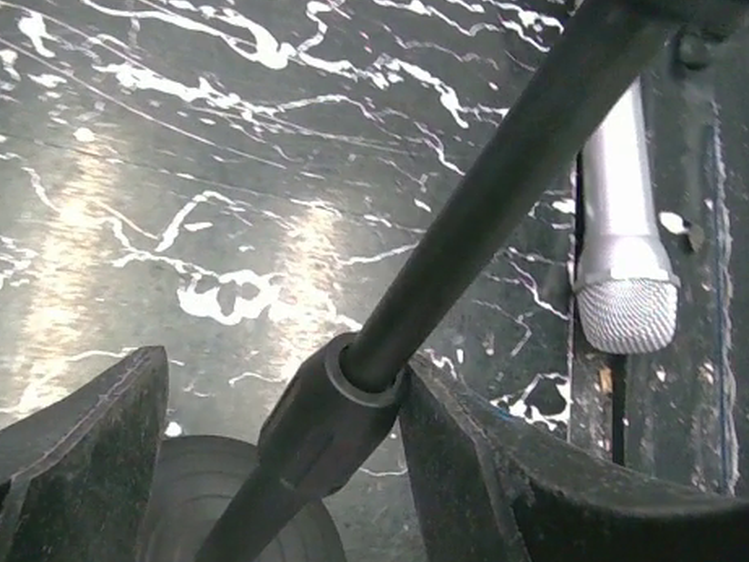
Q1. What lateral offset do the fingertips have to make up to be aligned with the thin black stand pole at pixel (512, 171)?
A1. 33 mm to the right

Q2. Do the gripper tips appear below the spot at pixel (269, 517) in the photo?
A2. no

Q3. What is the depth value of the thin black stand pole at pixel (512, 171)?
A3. 89 mm

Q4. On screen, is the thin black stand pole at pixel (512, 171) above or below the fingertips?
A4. above

